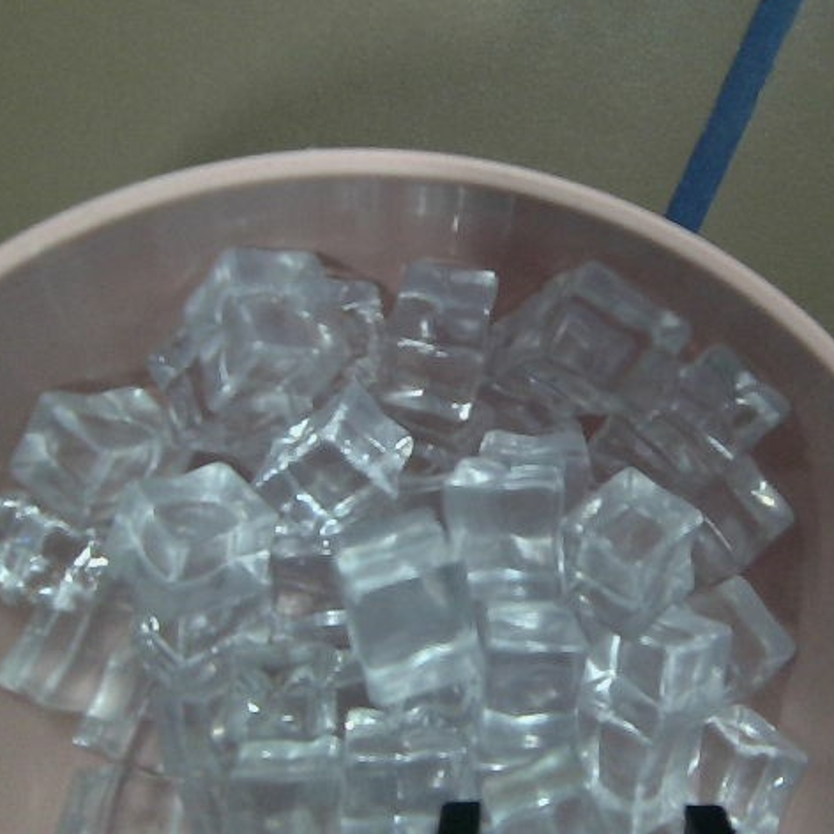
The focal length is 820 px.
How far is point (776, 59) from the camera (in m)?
0.21
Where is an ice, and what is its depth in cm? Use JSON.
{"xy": [500, 511], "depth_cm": 15.6}
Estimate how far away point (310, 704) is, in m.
0.17
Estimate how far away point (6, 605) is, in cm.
17.0
